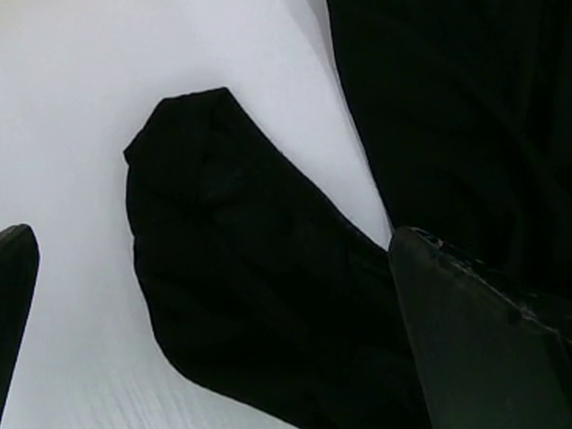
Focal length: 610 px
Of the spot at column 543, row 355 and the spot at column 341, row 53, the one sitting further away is the spot at column 341, row 53.
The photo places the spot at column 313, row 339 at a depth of 10.2 inches.
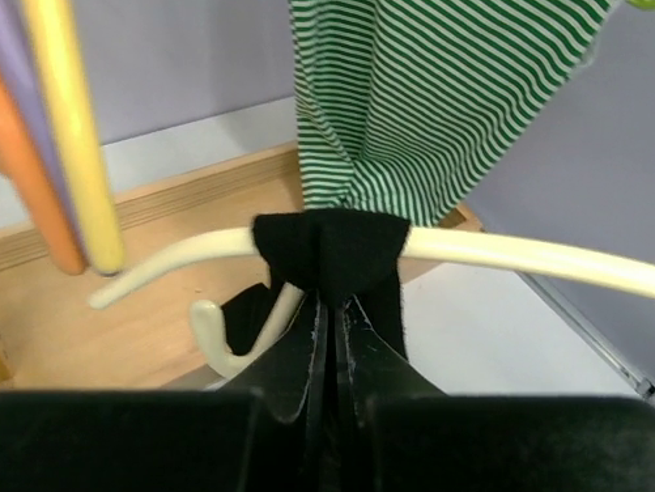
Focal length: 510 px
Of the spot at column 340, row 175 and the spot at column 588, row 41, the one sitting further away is the spot at column 340, row 175.
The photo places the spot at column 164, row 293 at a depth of 22.1 inches.
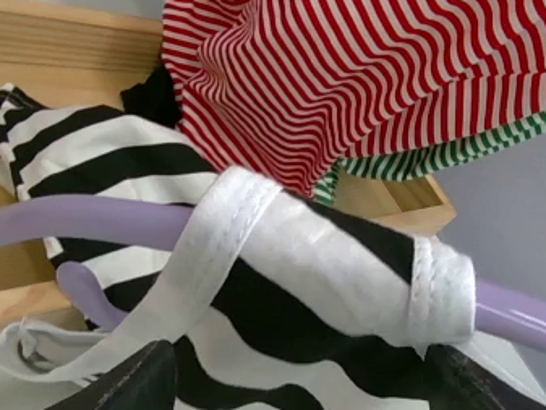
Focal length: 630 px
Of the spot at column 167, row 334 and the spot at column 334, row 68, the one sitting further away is the spot at column 334, row 68.
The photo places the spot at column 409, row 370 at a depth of 5.8 inches.
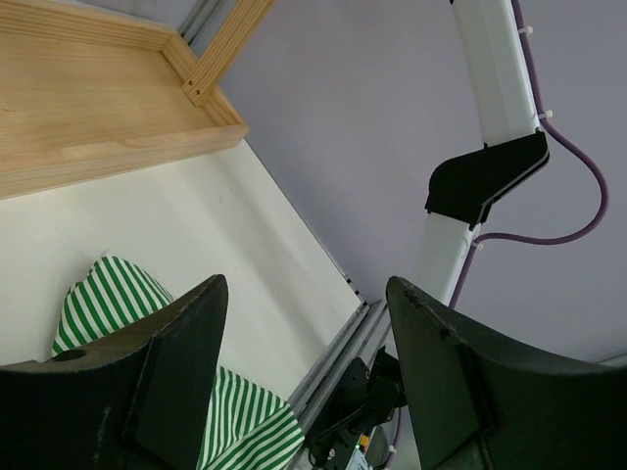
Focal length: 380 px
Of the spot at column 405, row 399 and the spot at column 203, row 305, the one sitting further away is the spot at column 405, row 399.
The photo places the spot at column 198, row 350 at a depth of 4.3 inches.
